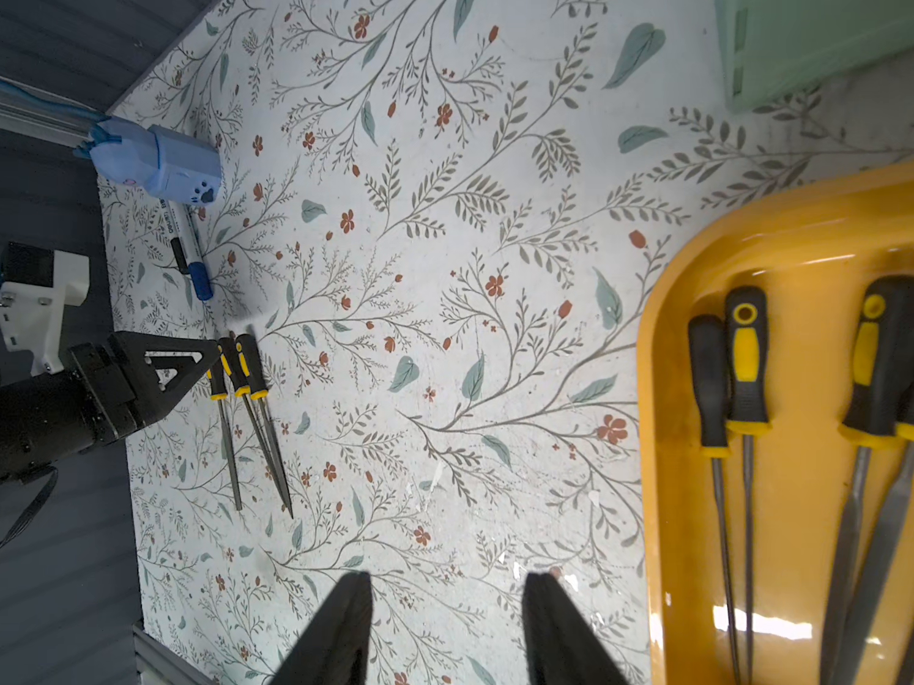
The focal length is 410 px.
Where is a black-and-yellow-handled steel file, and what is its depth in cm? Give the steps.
Position in the image: (747, 325)
Edge pixels: (746, 286), (753, 650)
Apparent span = sqrt((753 - 746)**2 + (650 - 286)**2) = 364 px
Physical span ~ 16.4 cm
Depth = focal length * physical span / apparent span = 410 * 16.4 / 364 = 18.5 cm
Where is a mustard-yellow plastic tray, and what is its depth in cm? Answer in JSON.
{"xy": [833, 227], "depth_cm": 16.0}
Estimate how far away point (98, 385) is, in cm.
29.4
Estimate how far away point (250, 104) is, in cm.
40.2
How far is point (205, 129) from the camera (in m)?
0.45
